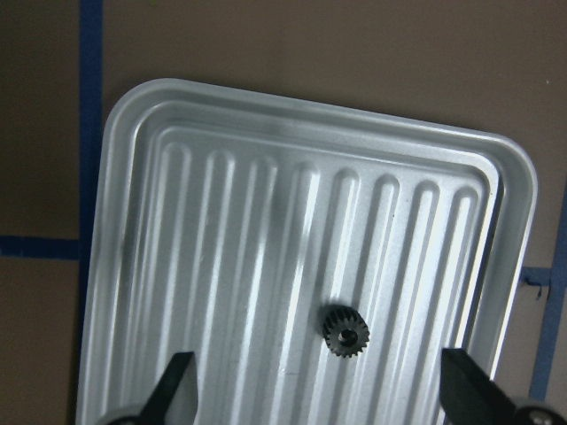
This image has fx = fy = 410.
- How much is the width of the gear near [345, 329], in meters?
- 0.020 m
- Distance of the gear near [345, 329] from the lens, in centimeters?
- 19.8 cm
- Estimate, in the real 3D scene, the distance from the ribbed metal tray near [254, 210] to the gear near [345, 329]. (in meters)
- 0.072 m
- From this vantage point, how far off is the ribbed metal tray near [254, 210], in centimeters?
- 19.6 cm
